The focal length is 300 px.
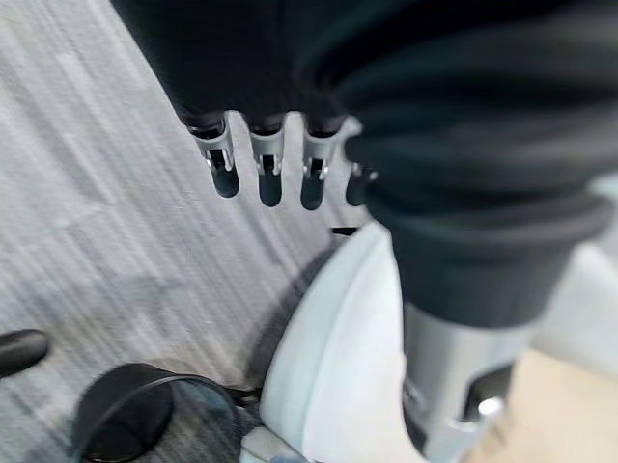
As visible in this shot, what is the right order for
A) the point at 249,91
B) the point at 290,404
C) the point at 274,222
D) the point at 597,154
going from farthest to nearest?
the point at 274,222 → the point at 290,404 → the point at 249,91 → the point at 597,154

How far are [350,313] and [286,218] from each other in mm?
346

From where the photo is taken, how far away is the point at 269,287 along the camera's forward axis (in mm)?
725

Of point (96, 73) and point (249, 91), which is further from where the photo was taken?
point (96, 73)

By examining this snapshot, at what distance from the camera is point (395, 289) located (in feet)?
1.651

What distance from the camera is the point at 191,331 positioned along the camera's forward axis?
0.606 metres

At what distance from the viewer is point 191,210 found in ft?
2.054

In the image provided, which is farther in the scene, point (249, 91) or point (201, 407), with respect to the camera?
point (201, 407)

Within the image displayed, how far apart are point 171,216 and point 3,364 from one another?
333mm

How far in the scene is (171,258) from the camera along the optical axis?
596 millimetres

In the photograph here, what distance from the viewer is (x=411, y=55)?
0.153 ft

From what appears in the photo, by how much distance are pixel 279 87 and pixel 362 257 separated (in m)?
0.580

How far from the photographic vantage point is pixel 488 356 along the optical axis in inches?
2.39

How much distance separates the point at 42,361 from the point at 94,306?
0.104m

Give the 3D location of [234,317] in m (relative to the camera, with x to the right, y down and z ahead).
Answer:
(-0.178, 0.150, 0.661)

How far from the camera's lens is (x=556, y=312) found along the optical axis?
72.7 centimetres

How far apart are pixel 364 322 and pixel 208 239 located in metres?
0.371

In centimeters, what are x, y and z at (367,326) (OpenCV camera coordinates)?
(8.3, 12.3, 47.9)

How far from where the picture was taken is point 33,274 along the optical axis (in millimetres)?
479

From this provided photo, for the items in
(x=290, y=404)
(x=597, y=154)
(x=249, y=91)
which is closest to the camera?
(x=597, y=154)

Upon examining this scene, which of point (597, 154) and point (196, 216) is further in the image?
point (196, 216)

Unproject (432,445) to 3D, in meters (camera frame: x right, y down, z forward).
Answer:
(0.031, 0.051, 0.079)

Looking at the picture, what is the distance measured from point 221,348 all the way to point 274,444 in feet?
0.705
